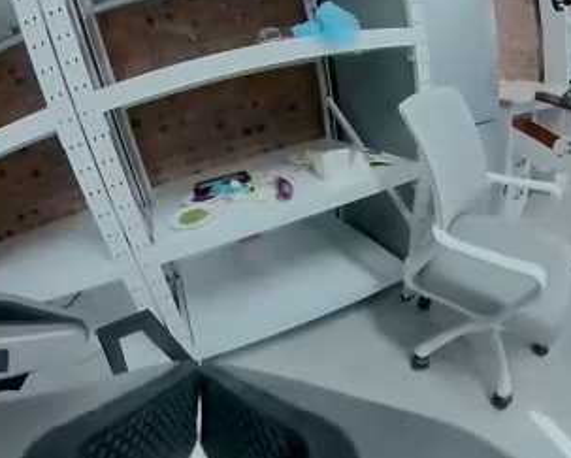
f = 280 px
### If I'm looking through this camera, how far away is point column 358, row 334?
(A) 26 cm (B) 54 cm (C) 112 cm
C

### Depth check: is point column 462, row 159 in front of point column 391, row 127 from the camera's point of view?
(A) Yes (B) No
A

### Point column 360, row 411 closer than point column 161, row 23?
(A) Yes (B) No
A

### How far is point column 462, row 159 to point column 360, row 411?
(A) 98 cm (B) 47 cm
A

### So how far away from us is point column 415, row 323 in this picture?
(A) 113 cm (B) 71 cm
A

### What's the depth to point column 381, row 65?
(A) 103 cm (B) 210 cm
A

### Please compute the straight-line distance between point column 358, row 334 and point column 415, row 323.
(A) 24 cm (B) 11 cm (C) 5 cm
A

